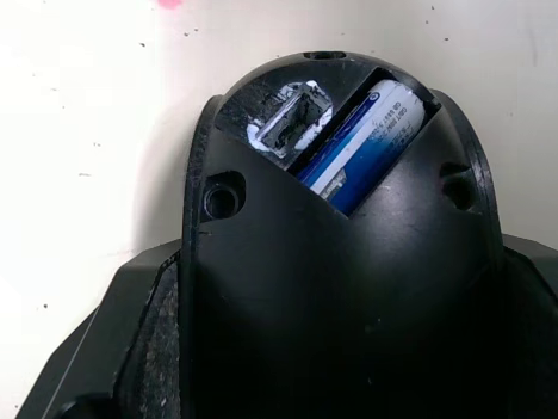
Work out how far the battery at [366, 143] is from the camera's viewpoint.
~8.4 cm
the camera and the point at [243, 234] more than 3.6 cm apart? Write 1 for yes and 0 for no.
1
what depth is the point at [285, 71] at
~9.0 cm
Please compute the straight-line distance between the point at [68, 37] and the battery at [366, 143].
~8.0 cm
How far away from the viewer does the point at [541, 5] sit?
~11.3 cm
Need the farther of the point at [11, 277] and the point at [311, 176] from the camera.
the point at [11, 277]
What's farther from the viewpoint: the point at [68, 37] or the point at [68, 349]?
the point at [68, 37]
